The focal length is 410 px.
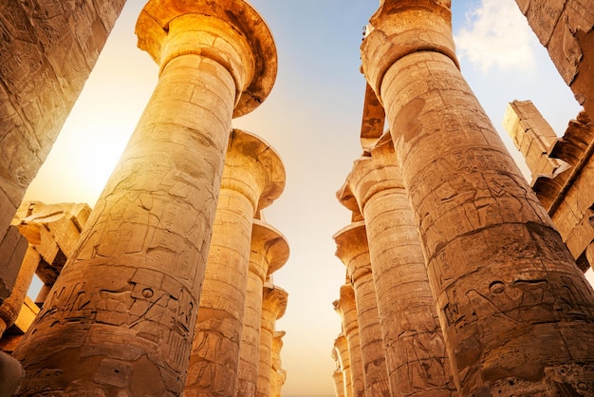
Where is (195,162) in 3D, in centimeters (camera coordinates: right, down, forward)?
(-115, -40, 466)

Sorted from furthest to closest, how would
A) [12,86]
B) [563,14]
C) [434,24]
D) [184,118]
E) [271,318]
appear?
[271,318] > [434,24] > [184,118] > [563,14] > [12,86]

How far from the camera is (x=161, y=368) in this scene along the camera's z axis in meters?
3.17

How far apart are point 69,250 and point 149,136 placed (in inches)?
279

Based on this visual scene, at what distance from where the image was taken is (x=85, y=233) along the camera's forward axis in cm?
394

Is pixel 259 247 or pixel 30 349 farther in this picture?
pixel 259 247

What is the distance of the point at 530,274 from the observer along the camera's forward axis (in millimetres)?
3258

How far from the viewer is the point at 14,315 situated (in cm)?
854

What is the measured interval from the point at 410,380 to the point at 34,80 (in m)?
6.09

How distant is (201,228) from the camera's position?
14.0 ft

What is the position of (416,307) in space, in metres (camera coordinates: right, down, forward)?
(2.01, 1.83, 6.91)

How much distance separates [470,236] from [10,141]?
3470 mm

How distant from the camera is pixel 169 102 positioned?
5246 mm

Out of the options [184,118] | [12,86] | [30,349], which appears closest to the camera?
[12,86]

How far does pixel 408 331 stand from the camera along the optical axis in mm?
6676

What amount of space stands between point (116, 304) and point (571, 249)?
832cm

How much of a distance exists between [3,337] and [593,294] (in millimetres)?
12370

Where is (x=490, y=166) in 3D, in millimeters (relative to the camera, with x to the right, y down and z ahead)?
(1965, -323, 4164)

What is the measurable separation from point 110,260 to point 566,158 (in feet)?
27.8

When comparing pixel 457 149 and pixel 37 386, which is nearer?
pixel 37 386

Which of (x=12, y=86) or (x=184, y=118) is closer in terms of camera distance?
(x=12, y=86)

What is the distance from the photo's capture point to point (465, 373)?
3.19 m

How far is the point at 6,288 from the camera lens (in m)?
1.94
